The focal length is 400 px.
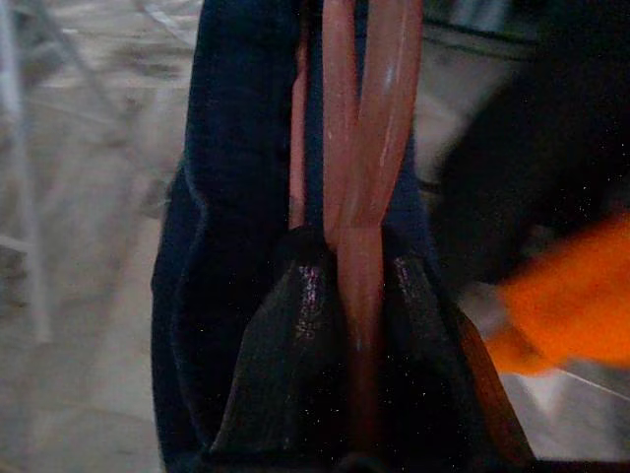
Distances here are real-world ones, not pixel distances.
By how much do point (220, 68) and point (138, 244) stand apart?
2.636 feet

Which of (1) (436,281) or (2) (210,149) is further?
(2) (210,149)

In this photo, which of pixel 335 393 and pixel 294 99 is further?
pixel 294 99

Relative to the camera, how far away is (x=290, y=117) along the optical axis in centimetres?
12.2

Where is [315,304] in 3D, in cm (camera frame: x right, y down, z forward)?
(0.0, 1.1, 6.3)

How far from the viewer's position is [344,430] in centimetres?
6.3

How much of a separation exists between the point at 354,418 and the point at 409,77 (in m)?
0.05

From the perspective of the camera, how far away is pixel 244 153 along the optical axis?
4.63 inches

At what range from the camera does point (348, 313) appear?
6.8 centimetres

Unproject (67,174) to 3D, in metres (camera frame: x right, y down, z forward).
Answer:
(-0.570, -0.131, 0.920)

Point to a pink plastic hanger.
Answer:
(367, 149)

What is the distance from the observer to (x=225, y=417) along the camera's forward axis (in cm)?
5.5

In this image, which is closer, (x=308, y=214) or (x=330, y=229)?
(x=330, y=229)

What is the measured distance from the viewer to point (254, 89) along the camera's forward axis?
0.409 ft

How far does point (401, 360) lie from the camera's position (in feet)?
0.20

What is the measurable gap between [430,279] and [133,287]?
32.90 inches

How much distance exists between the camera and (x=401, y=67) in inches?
2.43

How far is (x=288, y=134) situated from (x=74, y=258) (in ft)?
2.81
